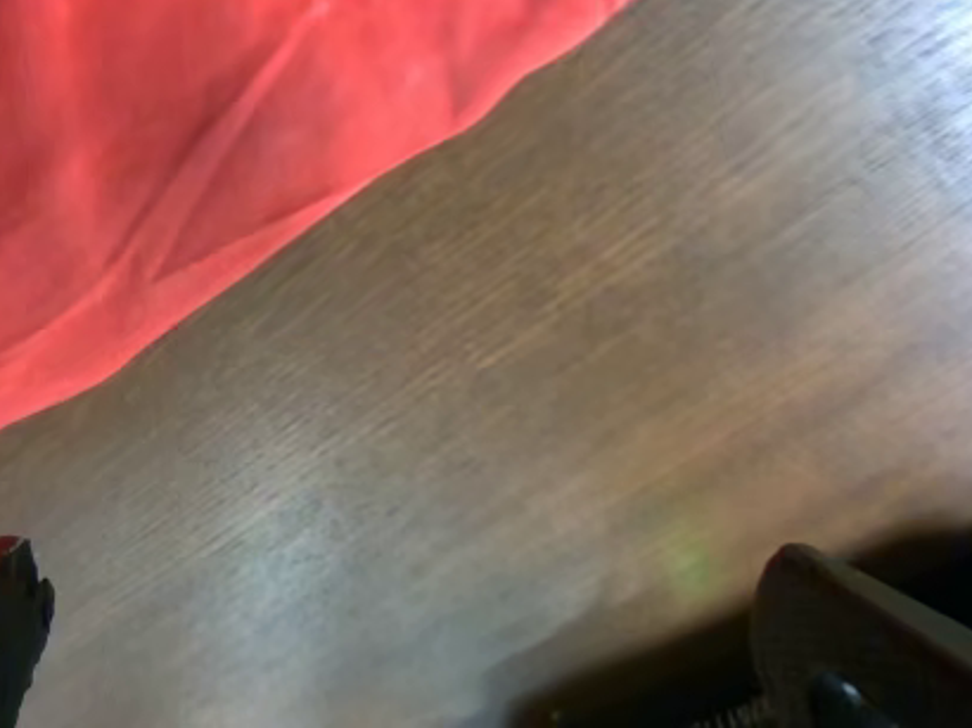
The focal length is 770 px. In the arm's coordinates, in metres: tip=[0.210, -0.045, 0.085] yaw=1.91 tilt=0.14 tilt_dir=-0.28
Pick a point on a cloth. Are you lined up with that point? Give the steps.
Cloth: pixel (29, 88)
Where the gripper would land: (434, 233)
Gap right in the picture ~ -0.081 m
Gap up in the picture ~ 0.036 m
Picture right, in the arm's axes = (cos(yaw), sin(yaw)) = (cos(1.91), sin(1.91)) = (-0.333, 0.943)
Picture up, in the arm's axes = (-sin(yaw), cos(yaw)) = (-0.943, -0.333)
Move = gap right * picture right + gap up * picture up = -0.081 * (-0.333, 0.943) + 0.036 * (-0.943, -0.333) = (-0.007, -0.088) m
Target = tip + move = (0.210, -0.045) + (-0.007, -0.088) = (0.203, -0.133) m
Length of the move = sqrt((-0.007)**2 + (-0.088)**2) = 0.088 m
Lined up (within 0.02 m)? 0.088 >= 0.02, so no
